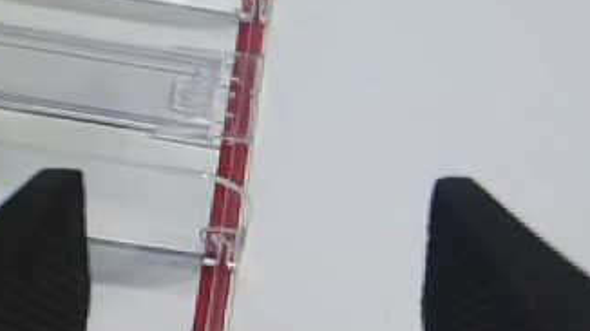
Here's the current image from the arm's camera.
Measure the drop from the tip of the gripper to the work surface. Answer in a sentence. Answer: The drop is 17.7 cm.
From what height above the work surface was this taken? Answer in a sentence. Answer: The camera is at 28.9 cm.
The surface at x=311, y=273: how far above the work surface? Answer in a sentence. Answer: Its height is 0.0 cm.
